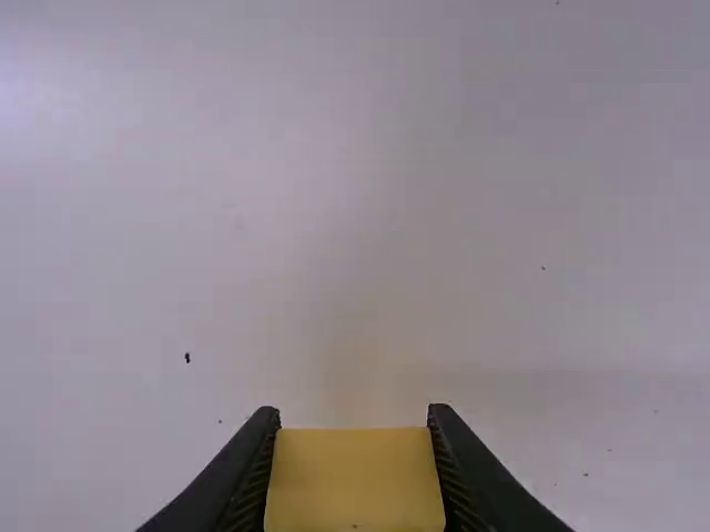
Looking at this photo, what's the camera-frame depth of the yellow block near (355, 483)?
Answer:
about 7.9cm
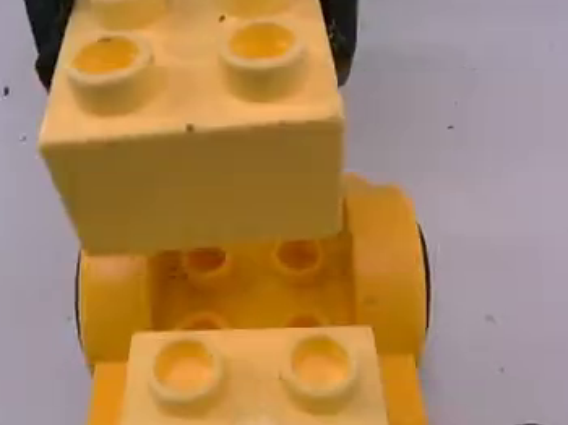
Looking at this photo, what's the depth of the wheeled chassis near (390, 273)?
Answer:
about 10.1cm
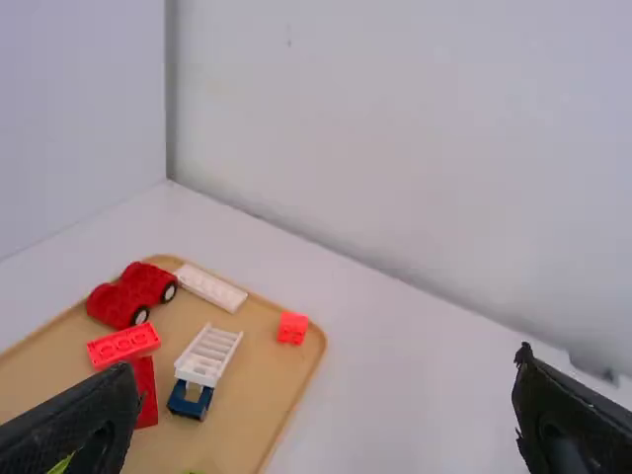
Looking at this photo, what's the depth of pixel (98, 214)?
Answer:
about 57.9cm
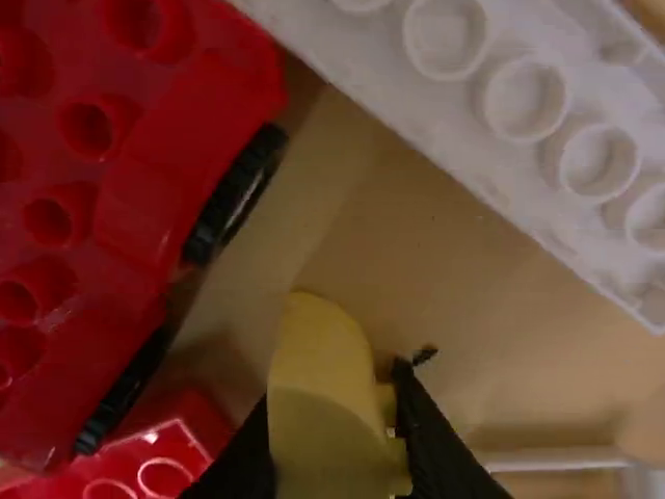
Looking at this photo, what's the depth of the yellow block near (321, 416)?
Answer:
about 6.4cm
